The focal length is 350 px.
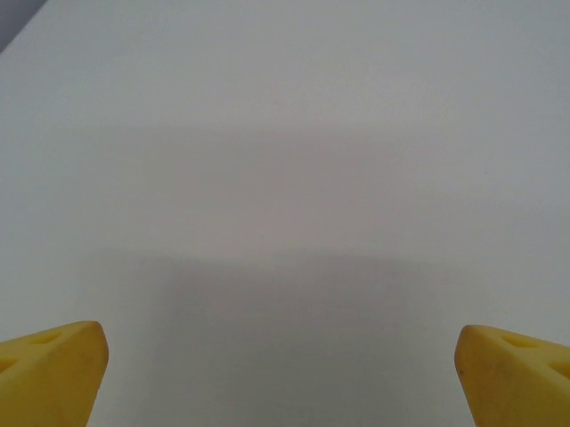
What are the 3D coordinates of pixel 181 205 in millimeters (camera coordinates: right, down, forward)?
(-55, -5, 190)

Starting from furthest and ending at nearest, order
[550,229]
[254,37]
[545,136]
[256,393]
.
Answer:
[254,37]
[545,136]
[550,229]
[256,393]

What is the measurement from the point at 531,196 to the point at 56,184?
0.859 ft

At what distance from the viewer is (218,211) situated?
0.610 ft

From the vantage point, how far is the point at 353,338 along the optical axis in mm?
147

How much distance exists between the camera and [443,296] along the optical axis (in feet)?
0.50

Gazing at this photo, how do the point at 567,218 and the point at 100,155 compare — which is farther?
the point at 100,155

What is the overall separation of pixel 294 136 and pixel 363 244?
7.9 centimetres

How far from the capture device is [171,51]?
264 mm

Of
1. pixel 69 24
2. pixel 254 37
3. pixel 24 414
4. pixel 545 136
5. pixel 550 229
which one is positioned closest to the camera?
pixel 24 414

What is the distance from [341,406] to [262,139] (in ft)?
0.47

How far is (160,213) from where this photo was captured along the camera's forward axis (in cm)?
18.8

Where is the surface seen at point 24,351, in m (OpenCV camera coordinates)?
(-0.056, 0.030, 0.075)

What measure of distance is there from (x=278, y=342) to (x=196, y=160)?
0.375 ft

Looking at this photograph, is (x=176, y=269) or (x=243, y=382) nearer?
(x=243, y=382)

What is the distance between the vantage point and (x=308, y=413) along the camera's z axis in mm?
134

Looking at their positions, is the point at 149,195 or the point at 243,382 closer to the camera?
the point at 243,382

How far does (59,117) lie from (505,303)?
0.930 feet

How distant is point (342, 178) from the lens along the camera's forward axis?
0.621ft

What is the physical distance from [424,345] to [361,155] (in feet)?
0.34

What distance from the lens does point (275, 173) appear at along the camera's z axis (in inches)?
7.68

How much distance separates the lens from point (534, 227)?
16.5cm

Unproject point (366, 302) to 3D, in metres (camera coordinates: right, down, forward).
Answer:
(0.038, 0.039, 0.154)
